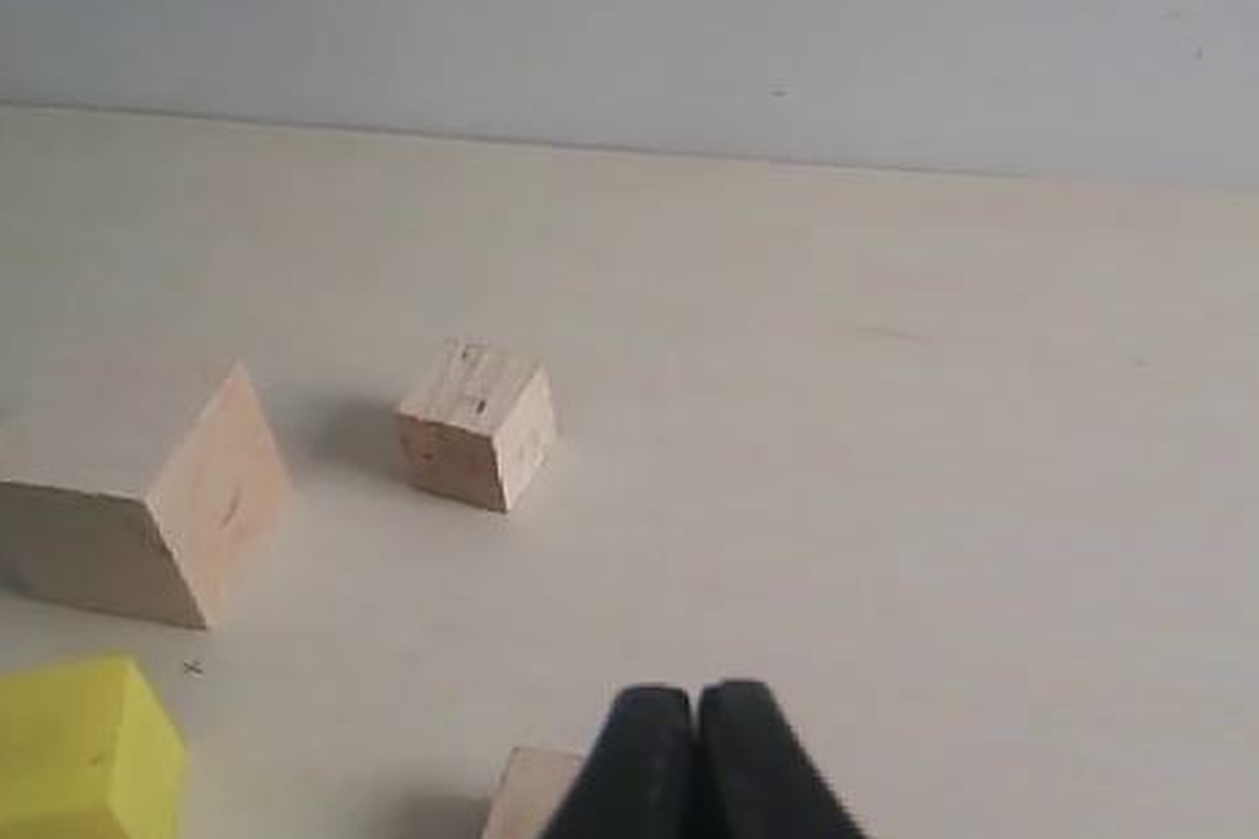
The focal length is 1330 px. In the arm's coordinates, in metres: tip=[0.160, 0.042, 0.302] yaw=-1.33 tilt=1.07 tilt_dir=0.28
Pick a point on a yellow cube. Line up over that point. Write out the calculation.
Yellow cube: at (52, 797)
Spot straight below the gripper: below the picture
Gap right in the picture ~ -0.214 m
Gap up in the picture ~ 0.135 m
Picture right, in the arm's axes = (cos(yaw), sin(yaw)) = (cos(-1.33), sin(-1.33)) = (0.238, -0.971)
Picture up, in the arm's axes = (-sin(yaw), cos(yaw)) = (0.971, 0.238)
Move = gap right * picture right + gap up * picture up = -0.214 * (0.238, -0.971) + 0.135 * (0.971, 0.238) = (0.080, 0.240) m
Goal = tip + move = (0.160, 0.042) + (0.080, 0.240) = (0.240, 0.282) m
Distance to move = sqrt(0.080**2 + 0.240**2) = 0.253 m
Lined up before the move (within 0.02 m)? 0.253 >= 0.02, so no
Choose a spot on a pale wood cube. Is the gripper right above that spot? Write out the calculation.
Pale wood cube: at (480, 412)
Spot straight below the gripper: below the picture
Gap right in the picture ~ -0.100 m
Gap up in the picture ~ 0.312 m
Picture right, in the arm's axes = (cos(yaw), sin(yaw)) = (cos(-1.33), sin(-1.33)) = (0.238, -0.971)
Picture up, in the arm's axes = (-sin(yaw), cos(yaw)) = (0.971, 0.238)
Move = gap right * picture right + gap up * picture up = -0.100 * (0.238, -0.971) + 0.312 * (0.971, 0.238) = (0.279, 0.171) m
Goal = tip + move = (0.160, 0.042) + (0.279, 0.171) = (0.439, 0.213) m
Distance to move = sqrt(0.279**2 + 0.171**2) = 0.327 m
Lined up (within 0.02 m)? 0.327 >= 0.02, so no
